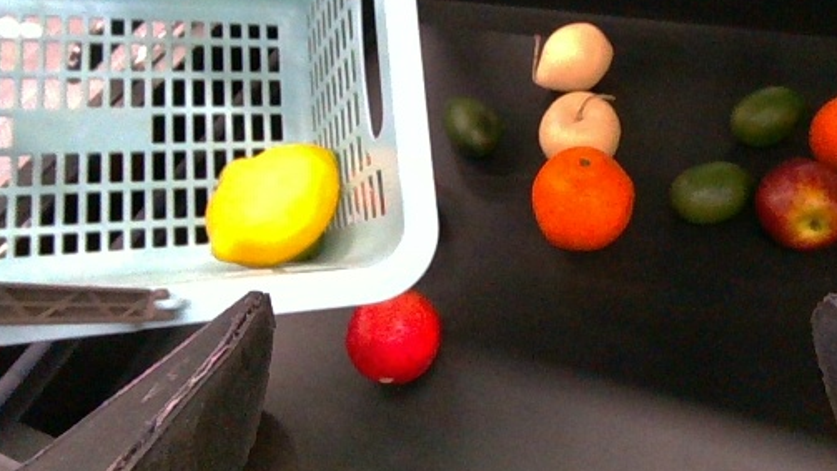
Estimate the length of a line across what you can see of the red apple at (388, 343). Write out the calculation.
Real size ≈ 7.4 cm
Edges: (350, 357), (440, 326)
Size in the image = √((440 − 350)² + (357 − 326)²) = 95 px
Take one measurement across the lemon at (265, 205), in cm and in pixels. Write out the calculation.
Real size ≈ 8.2 cm
Edges: (207, 205), (338, 205)
Size in the image = 338 − 207 = 131 px
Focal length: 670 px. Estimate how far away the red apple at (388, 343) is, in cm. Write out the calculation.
Distance from the camera = focal length × real size ÷ size in the image = 670 × 7.4 ÷ 95 = 52.2 cm
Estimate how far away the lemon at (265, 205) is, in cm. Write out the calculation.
Distance from the camera = focal length × real size ÷ size in the image = 670 × 8.2 ÷ 131 = 41.9 cm
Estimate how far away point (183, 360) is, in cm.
8.1
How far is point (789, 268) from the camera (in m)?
0.597
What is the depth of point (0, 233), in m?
0.413
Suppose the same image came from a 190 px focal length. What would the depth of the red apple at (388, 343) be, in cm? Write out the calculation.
Distance from the camera = focal length × real size ÷ size in the image = 190 × 7.4 ÷ 95 = 14.8 cm
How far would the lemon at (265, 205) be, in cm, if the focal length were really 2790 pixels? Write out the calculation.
Distance from the camera = focal length × real size ÷ size in the image = 2790 × 8.2 ÷ 131 = 174.6 cm
